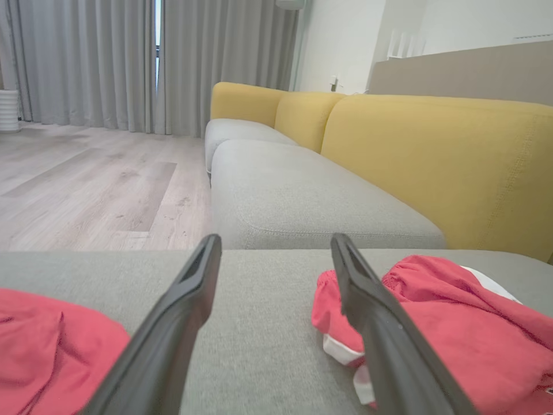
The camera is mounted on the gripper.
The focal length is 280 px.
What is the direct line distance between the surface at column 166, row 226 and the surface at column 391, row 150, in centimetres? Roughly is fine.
about 97 cm
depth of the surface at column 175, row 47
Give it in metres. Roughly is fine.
about 3.08 m
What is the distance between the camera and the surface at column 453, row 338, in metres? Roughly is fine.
about 0.23 m
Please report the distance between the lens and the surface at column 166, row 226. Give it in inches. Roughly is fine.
about 48 in
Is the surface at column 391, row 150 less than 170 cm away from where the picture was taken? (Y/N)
Y
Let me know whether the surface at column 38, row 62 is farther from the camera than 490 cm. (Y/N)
N
